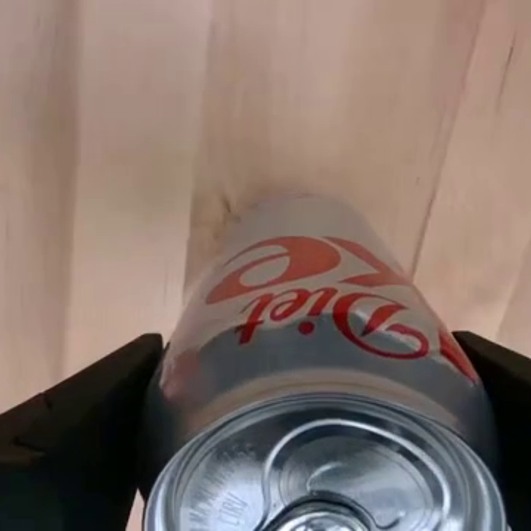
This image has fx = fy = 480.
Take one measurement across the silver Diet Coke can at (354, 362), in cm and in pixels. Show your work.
True span ≈ 5.5 cm
Opposite edges: (161, 362), (471, 362)
Span in pixels = 471 − 161 = 310 px
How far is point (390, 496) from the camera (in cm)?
7.4
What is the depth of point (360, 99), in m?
0.169
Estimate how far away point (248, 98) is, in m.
0.164
